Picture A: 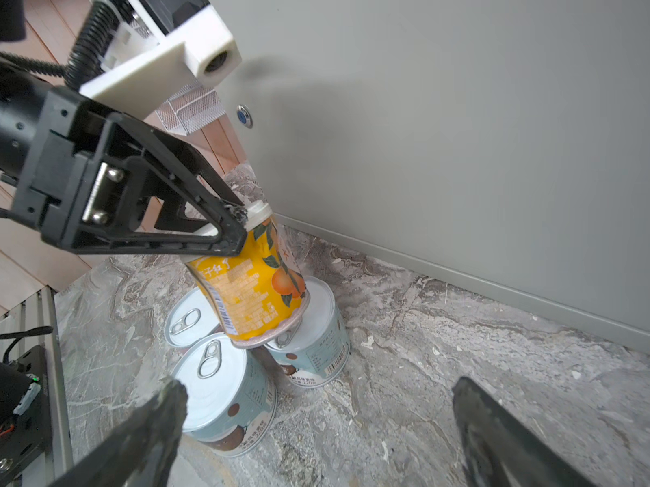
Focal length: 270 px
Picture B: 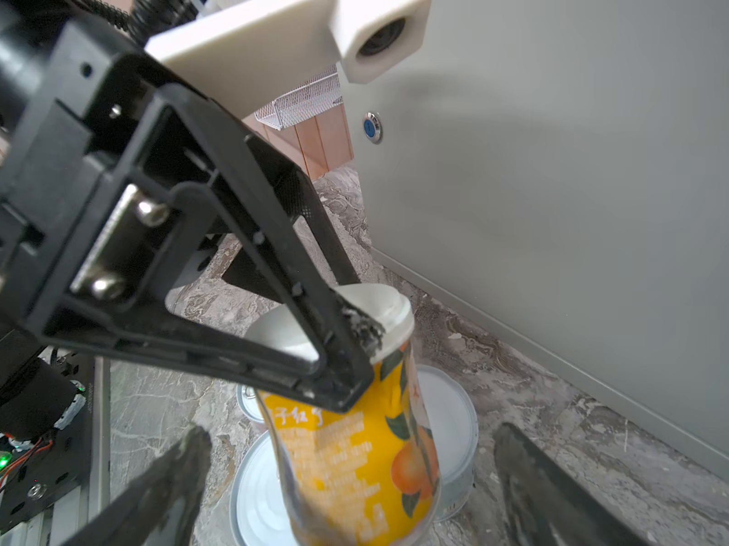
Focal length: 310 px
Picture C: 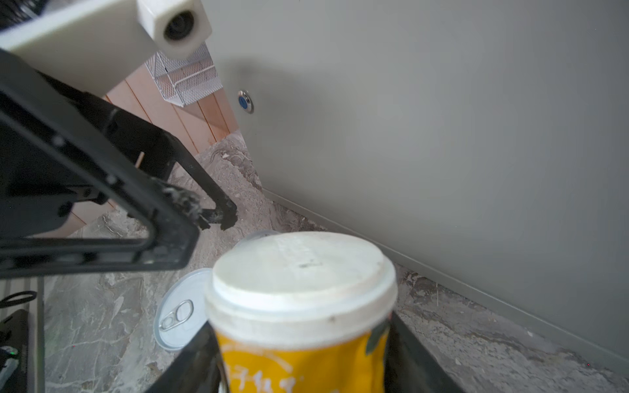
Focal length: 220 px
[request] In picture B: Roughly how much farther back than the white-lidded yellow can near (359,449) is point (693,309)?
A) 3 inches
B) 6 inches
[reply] A) 3 inches
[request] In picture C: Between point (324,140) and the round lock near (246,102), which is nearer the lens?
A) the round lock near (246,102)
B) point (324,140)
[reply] B) point (324,140)
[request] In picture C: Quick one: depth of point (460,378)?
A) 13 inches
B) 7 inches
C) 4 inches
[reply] B) 7 inches
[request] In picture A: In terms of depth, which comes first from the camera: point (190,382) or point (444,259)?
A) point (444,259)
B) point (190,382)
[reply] B) point (190,382)
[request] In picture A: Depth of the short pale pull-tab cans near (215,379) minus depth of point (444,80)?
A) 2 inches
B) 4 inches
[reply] A) 2 inches
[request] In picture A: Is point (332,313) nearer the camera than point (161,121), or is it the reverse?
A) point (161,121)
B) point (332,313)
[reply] B) point (332,313)
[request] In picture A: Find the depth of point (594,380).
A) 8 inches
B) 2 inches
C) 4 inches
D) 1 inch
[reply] A) 8 inches
